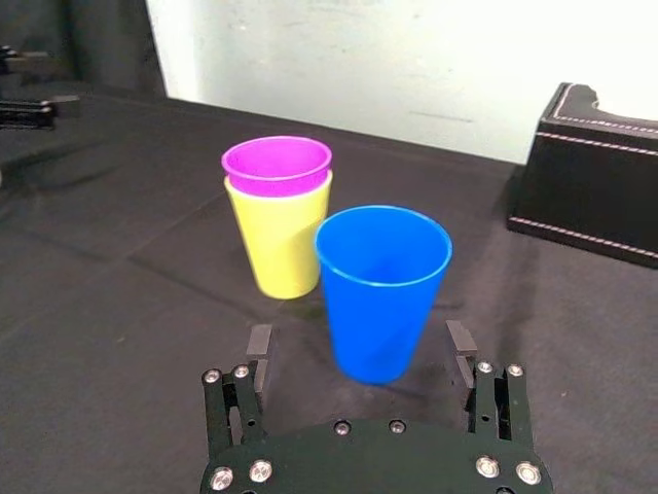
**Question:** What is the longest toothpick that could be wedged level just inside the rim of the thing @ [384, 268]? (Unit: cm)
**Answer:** 6.0 cm

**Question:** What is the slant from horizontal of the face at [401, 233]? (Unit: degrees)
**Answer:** 83 deg

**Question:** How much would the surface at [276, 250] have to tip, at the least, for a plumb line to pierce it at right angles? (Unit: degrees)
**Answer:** 82 deg

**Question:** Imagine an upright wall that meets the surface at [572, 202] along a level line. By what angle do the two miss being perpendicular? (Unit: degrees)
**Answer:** 89 deg

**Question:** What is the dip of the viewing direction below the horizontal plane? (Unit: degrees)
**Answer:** 36 deg

